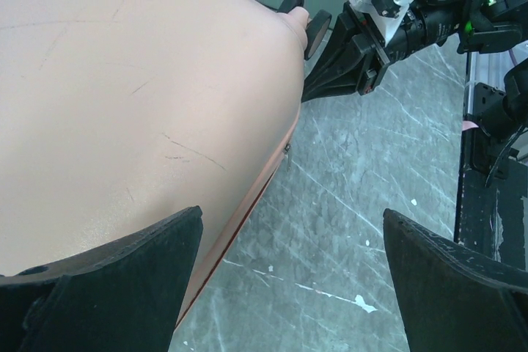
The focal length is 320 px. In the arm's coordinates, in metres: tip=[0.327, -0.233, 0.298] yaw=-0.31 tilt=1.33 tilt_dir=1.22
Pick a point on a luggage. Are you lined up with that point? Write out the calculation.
Luggage: pixel (126, 110)
Going straight down, the gripper lands at: (259, 284)
Error right in the picture ~ -0.102 m
Error up in the picture ~ 0.075 m
Picture right, in the arm's axes = (cos(yaw), sin(yaw)) = (cos(-0.31), sin(-0.31)) = (0.952, -0.305)
Picture up, in the arm's axes = (-sin(yaw), cos(yaw)) = (0.305, 0.952)
Move = error right * picture right + error up * picture up = -0.102 * (0.952, -0.305) + 0.075 * (0.305, 0.952) = (-0.074, 0.103) m
New position = tip + move = (0.327, -0.233) + (-0.074, 0.103) = (0.253, -0.130) m
Length of the move = sqrt((-0.074)**2 + 0.103**2) = 0.127 m
Lined up (within 0.02 m)? 0.127 >= 0.02, so no
